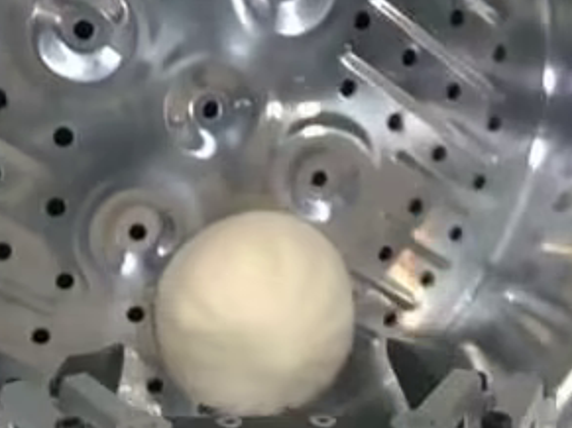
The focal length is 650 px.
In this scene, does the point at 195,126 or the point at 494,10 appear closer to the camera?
the point at 195,126

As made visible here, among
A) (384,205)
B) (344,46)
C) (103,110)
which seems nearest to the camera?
(103,110)

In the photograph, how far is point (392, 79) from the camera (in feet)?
0.836

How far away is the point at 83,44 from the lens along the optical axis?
211mm

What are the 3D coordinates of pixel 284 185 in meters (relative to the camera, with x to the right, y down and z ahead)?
(-0.001, -0.011, 0.250)

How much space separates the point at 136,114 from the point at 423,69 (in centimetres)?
11.3

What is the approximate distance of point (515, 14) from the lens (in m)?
0.265

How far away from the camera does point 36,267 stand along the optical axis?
22.6 centimetres

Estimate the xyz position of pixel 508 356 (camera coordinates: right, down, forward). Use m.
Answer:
(0.083, 0.054, 0.253)

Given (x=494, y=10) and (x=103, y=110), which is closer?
(x=103, y=110)

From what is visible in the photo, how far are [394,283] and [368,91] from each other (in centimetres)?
8.2

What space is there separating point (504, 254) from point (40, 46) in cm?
20.0

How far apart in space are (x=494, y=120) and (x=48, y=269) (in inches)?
7.38

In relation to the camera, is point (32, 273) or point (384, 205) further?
point (384, 205)

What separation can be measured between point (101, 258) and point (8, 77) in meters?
0.071

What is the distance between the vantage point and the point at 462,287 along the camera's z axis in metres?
0.285

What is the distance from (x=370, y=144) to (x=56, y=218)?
0.123 metres

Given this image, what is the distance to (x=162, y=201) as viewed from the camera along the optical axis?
0.773 feet

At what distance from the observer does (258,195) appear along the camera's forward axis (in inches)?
9.75

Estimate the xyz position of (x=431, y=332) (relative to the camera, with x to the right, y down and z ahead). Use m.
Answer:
(0.061, 0.051, 0.285)

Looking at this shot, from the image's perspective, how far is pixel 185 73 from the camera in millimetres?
226

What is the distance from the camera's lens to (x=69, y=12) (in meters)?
0.206

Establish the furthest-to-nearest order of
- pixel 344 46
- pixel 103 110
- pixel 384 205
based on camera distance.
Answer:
pixel 384 205 → pixel 344 46 → pixel 103 110
